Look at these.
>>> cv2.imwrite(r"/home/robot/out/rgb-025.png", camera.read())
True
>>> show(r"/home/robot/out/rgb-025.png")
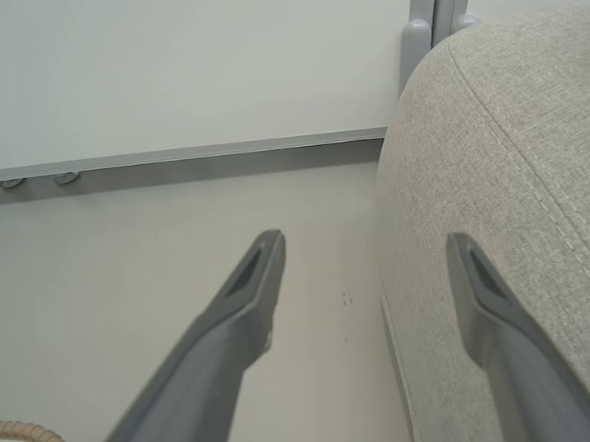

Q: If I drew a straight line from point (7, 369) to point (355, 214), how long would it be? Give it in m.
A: 0.492 meters
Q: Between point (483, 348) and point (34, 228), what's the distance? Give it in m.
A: 0.755 meters
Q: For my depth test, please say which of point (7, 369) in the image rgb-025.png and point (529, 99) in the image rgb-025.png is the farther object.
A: point (7, 369) in the image rgb-025.png
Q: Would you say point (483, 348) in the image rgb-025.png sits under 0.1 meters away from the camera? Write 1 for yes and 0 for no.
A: 1
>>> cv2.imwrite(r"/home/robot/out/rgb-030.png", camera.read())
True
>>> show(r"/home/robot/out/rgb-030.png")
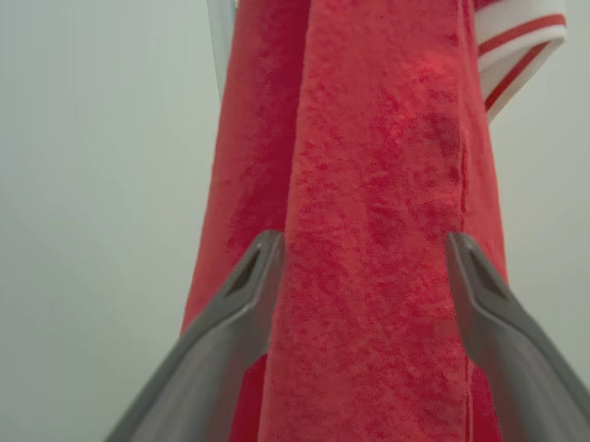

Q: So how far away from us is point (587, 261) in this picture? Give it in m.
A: 0.551 meters
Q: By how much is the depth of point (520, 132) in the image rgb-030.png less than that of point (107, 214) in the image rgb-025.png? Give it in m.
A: 0.124 meters
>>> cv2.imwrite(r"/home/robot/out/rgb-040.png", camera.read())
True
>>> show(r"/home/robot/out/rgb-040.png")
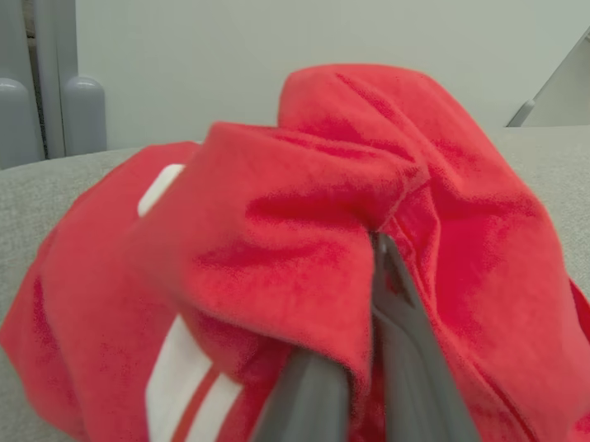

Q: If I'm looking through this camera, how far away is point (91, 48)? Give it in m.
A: 0.472 meters
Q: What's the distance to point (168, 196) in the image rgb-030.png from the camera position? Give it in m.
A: 0.712 meters
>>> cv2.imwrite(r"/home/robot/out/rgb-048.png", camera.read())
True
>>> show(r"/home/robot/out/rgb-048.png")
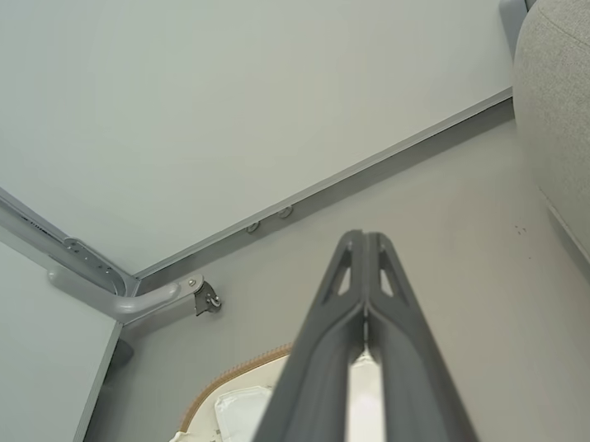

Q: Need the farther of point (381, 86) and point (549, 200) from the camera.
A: point (381, 86)
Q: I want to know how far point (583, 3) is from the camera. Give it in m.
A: 0.305 meters
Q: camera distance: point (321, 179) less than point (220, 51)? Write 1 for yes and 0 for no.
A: 0
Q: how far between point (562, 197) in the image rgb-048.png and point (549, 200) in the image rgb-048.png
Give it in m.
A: 0.092 meters
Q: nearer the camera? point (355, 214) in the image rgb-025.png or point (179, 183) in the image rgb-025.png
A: point (355, 214) in the image rgb-025.png
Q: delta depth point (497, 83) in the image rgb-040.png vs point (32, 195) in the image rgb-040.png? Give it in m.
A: 0.540 meters
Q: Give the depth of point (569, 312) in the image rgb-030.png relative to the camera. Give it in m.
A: 0.584 meters
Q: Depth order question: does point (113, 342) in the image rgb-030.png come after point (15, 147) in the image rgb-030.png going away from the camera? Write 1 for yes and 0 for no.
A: 1
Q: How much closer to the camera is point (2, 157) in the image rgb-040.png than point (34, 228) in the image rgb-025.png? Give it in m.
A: 0.171 meters
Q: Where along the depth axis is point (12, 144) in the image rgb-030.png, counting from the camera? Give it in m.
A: 0.517 meters
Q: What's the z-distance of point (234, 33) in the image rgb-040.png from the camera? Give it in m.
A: 0.522 meters
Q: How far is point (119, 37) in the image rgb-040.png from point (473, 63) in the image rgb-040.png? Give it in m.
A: 0.580 meters
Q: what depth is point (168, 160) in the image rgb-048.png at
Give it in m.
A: 0.831 meters
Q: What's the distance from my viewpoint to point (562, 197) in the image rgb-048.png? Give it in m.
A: 0.366 meters
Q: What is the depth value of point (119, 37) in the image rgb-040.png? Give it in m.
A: 0.476 meters
